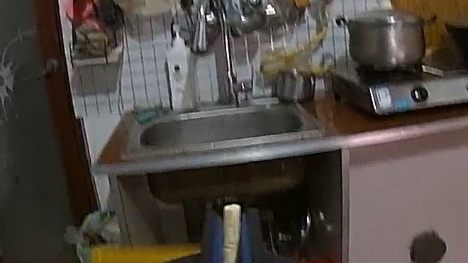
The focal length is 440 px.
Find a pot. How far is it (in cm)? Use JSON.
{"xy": [386, 38], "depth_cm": 120.0}
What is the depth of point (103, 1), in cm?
138.4
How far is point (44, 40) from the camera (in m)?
1.492
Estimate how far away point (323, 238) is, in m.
1.245
